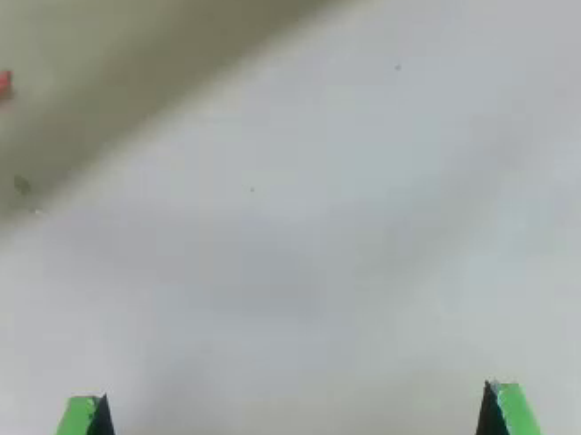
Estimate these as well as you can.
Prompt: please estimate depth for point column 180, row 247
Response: 24.0 centimetres

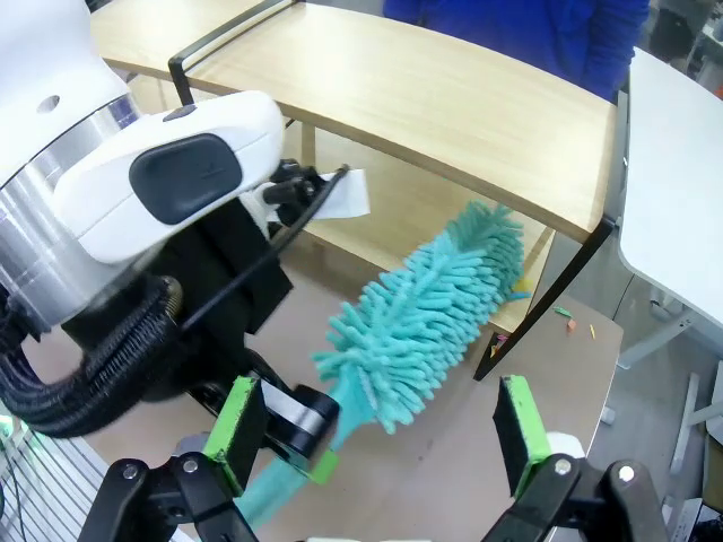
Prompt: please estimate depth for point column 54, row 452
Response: 59.1 centimetres

